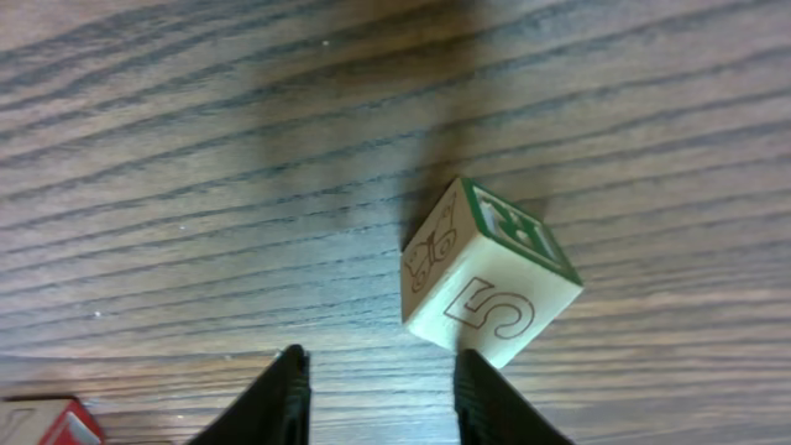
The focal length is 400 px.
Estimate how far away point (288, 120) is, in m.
0.099
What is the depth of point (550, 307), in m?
0.089
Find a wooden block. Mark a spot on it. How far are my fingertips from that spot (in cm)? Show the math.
Where the fingertips would meet: pixel (391, 367), depth: about 9.5 cm
Wooden block: pixel (490, 278), depth: about 8.5 cm
Forward = object depth - fingertip depth = 8.5 - 9.5 = -1.0 cm
Right of the fingertips: about 2.1 cm
Down from the fingertips: about -2.2 cm
Total distance = sqrt(forward^2 + right^2 + down^2) = sqrt((-1.0)^2 + 2.1^2 + (-2.2)^2) = 3.2 cm
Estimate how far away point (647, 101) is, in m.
0.095
